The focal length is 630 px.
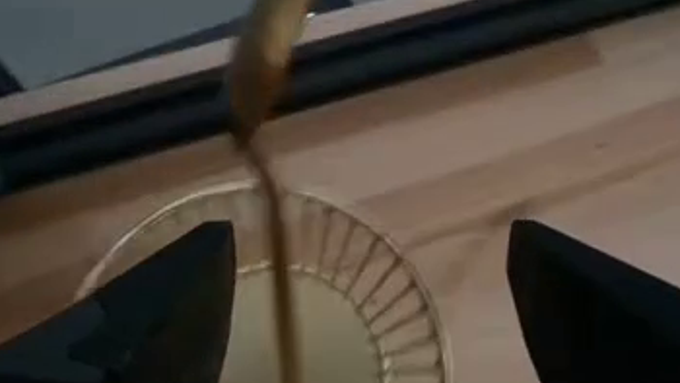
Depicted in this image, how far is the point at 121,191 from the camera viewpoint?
0.782ft

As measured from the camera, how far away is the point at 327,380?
22.3cm

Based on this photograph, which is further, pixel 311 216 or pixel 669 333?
pixel 311 216

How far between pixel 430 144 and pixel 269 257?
0.078 metres

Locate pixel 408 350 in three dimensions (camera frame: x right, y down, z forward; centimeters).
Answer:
(2.4, 5.6, 22.7)

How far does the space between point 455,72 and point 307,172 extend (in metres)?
0.076

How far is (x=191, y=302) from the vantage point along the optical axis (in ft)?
0.261

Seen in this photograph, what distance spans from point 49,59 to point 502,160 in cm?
95.7

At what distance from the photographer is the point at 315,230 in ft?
0.783

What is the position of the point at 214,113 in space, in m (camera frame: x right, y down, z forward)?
(-0.049, -0.031, 0.245)

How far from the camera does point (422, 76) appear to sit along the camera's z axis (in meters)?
0.262

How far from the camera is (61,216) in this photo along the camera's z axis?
0.769ft

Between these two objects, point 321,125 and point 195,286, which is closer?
point 195,286

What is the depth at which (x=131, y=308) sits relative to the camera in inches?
2.84

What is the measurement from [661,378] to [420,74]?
20.4cm

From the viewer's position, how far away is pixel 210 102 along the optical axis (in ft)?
0.808

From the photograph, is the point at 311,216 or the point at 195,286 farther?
the point at 311,216
